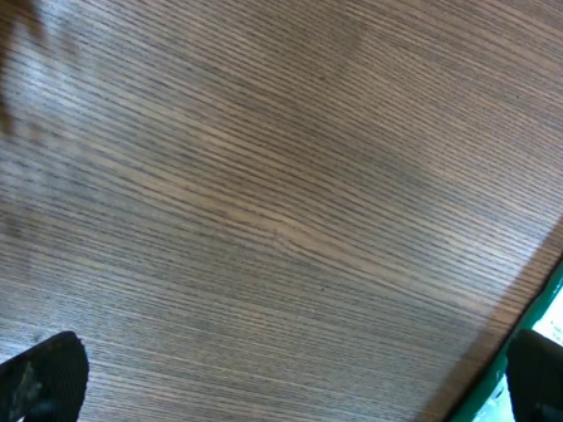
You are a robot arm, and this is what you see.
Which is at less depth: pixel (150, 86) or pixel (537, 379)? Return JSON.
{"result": "pixel (537, 379)"}
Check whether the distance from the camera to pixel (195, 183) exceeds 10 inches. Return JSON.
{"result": false}
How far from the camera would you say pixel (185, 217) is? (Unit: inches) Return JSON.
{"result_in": 6.6}
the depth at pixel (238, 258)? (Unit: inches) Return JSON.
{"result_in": 6.8}
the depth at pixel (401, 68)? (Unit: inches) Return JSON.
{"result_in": 6.8}
